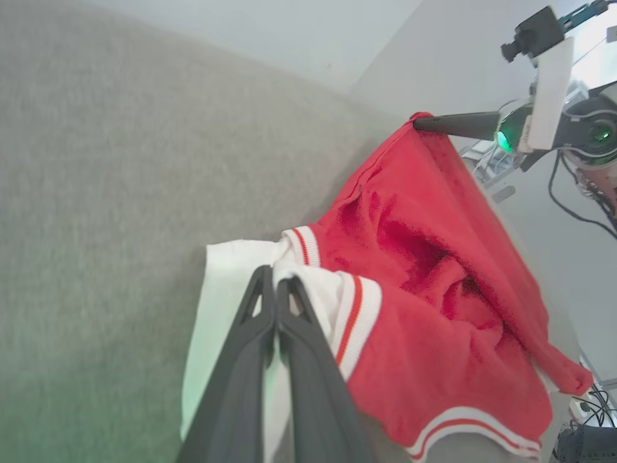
The pale wall at (x=319, y=32) and the spot at (x=114, y=153) are 45 centimetres apart.
The distance between the lens and the pale wall at (x=319, y=32) is 50 centimetres.
Of the two, the spot at (x=40, y=77) and the spot at (x=143, y=381), the farther is the spot at (x=40, y=77).
The camera sees the spot at (x=66, y=261) at a depth of 13 centimetres.
Comparing the spot at (x=51, y=406) with the spot at (x=256, y=166), the nearer to the camera is the spot at (x=51, y=406).
From the look of it, the spot at (x=173, y=314) is 14 centimetres from the camera.
Measured in 3D, the distance from the spot at (x=51, y=406) to the spot at (x=66, y=261) is 6 centimetres.
